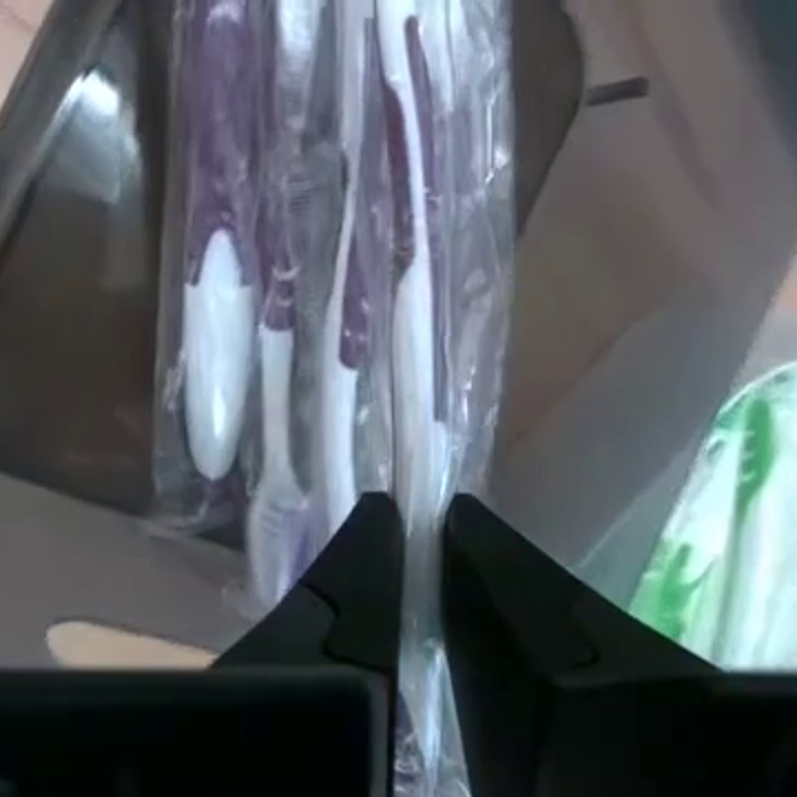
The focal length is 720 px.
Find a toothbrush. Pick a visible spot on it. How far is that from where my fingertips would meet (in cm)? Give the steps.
Where the fingertips would meet: pixel (424, 524), depth ~ 10.9 cm
Toothbrush: pixel (222, 40), depth ~ 12.7 cm
Forward = object depth - fingertip depth = 12.7 - 10.9 = 1.8 cm
Right of the fingertips ~ -3.4 cm
Down from the fingertips ~ -8.3 cm
Total distance = sqrt(forward**2 + right**2 + down**2) = sqrt(1.8**2 + (-3.4)**2 + (-8.3)**2) = 9.1 cm
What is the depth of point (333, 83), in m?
0.12
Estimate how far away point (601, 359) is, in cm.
23.4
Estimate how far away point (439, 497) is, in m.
0.10
